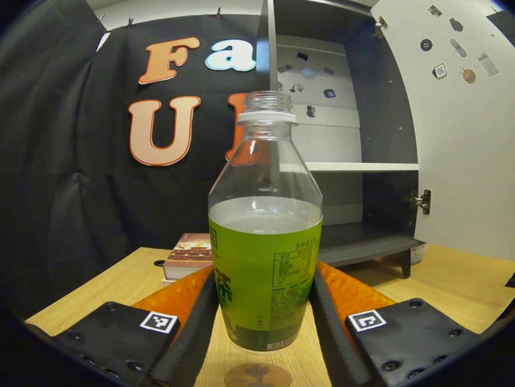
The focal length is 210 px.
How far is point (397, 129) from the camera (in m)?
0.486
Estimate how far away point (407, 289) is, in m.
0.339
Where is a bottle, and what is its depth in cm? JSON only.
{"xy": [264, 260], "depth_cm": 8.9}
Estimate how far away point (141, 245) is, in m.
0.746
